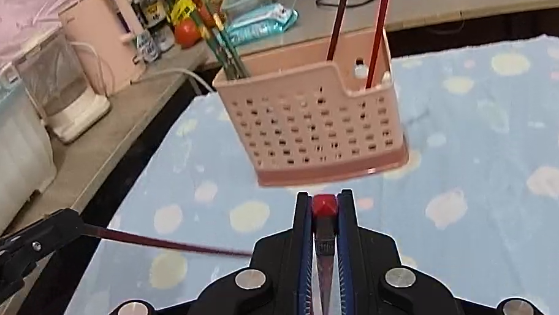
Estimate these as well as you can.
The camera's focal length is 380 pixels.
### With the gripper opened to 40 cm, will the basket at [308, 123] fit between the fingers?
(1) No (2) Yes
2

### the depth at the basket at [308, 123]?
(1) 82.0 cm (2) 168.2 cm (3) 40.0 cm
3

